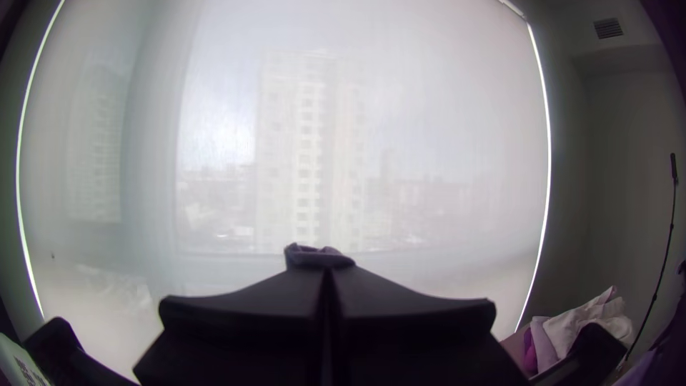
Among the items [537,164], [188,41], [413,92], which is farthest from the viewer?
[537,164]

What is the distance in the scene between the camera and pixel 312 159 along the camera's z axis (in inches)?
19.87

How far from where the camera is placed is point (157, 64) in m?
0.396

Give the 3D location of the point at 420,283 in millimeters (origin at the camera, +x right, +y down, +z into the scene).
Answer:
(255, 231, 602)

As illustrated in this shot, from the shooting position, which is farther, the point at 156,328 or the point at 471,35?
the point at 471,35

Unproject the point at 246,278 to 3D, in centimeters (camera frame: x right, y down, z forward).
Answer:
(-17.3, 17.7, 50.3)

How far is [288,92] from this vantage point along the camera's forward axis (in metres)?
0.475

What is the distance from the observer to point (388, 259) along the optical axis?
572 millimetres

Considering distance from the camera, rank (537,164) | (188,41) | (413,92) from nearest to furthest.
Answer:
(188,41) < (413,92) < (537,164)

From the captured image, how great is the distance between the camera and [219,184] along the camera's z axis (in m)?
0.468

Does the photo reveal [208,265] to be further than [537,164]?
No

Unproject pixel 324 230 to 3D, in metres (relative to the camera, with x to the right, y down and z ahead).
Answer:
(-0.004, 0.071, 0.529)

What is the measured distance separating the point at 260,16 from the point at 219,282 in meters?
0.610

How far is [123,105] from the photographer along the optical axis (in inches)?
15.19

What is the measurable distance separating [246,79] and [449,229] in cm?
61.9

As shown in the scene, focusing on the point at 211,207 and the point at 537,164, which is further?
the point at 537,164

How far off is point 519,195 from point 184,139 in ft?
3.291

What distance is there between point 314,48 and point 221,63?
0.673ft

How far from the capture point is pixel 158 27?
0.378m

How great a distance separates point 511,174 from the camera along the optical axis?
0.647 m

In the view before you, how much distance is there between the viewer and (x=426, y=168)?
56.6cm

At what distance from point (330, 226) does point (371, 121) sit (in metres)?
0.249

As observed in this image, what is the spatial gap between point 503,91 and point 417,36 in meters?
0.365
